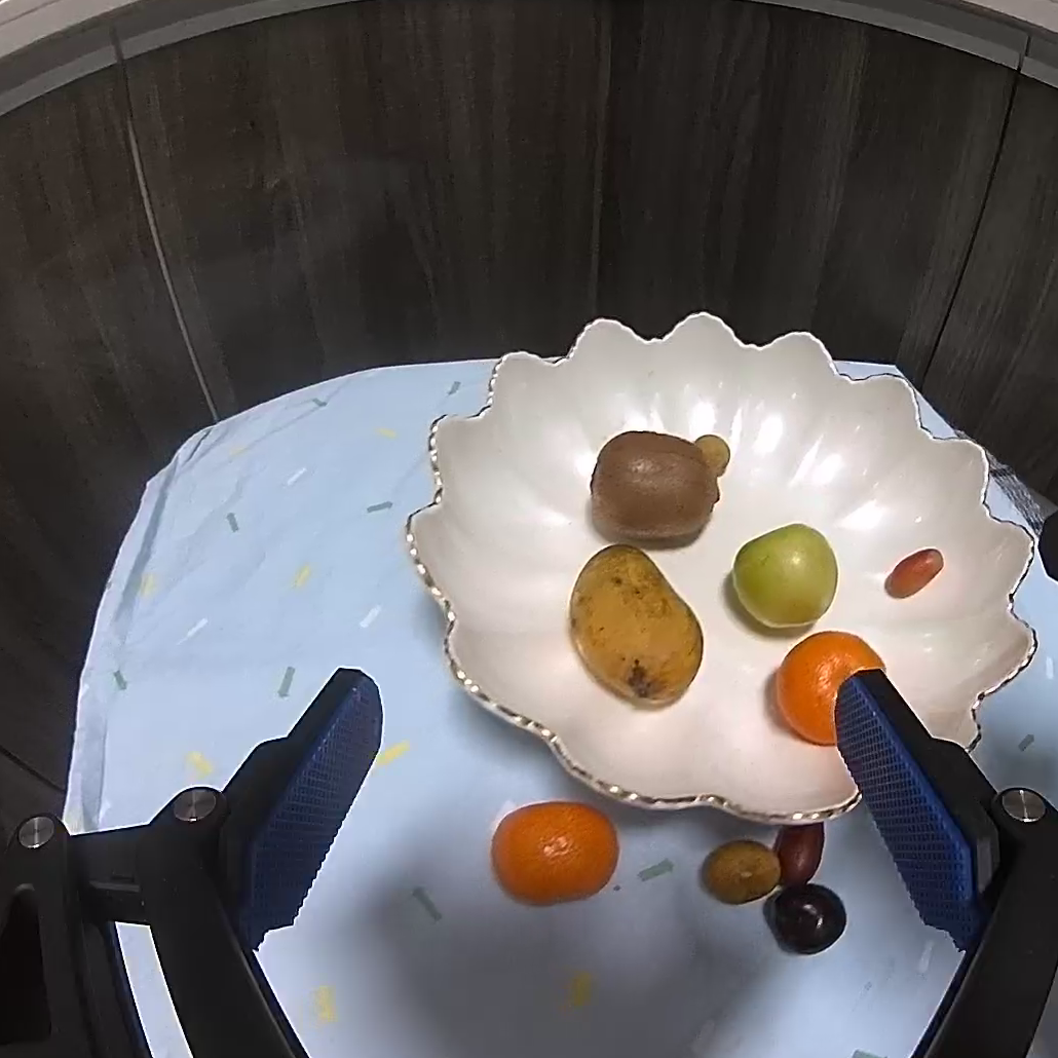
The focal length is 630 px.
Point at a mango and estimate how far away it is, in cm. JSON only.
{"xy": [634, 624], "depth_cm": 24.6}
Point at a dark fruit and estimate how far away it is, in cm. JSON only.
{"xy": [803, 921], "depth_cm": 18.4}
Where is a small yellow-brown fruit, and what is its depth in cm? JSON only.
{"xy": [742, 870], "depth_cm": 19.6}
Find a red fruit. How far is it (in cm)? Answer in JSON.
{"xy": [798, 849], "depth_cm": 20.9}
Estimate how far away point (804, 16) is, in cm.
36.3
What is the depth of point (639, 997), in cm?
17.8
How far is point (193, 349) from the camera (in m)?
0.397
